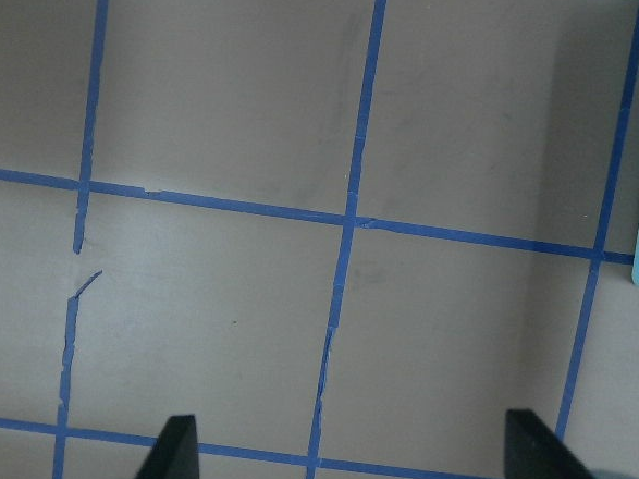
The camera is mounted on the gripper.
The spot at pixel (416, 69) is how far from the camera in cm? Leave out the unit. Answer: 45.7
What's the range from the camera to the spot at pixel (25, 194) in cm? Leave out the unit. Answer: 46.2
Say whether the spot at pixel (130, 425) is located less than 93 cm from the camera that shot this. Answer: yes
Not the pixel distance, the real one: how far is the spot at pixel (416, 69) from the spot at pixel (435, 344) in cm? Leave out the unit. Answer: 26.0
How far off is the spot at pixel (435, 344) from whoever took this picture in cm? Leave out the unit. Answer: 48.8
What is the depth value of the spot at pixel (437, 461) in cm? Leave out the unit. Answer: 50.3
